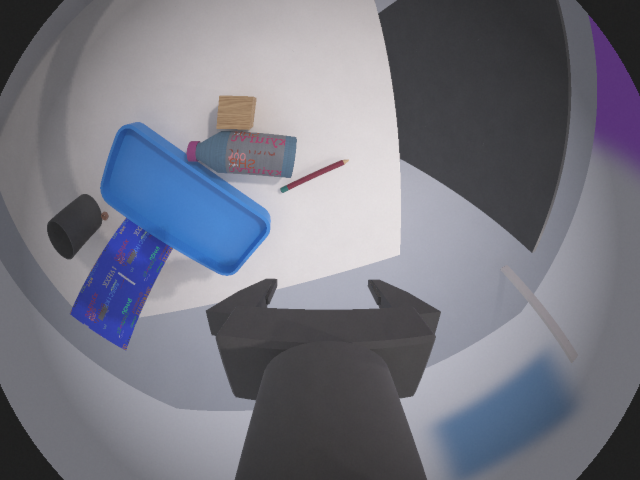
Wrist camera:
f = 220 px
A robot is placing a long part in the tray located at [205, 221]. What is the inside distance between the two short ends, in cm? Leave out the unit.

30.7

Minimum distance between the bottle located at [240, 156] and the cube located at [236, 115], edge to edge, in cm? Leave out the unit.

0.5

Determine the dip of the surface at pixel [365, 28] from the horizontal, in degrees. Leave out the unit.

0

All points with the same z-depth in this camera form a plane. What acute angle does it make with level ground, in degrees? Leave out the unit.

36

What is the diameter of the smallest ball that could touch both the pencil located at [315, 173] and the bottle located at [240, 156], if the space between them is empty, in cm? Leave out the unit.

2.3

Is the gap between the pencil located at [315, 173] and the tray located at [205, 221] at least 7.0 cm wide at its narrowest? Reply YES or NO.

NO.

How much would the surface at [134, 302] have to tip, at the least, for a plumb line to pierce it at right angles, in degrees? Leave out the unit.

68

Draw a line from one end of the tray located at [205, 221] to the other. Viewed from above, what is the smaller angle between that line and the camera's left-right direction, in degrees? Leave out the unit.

44

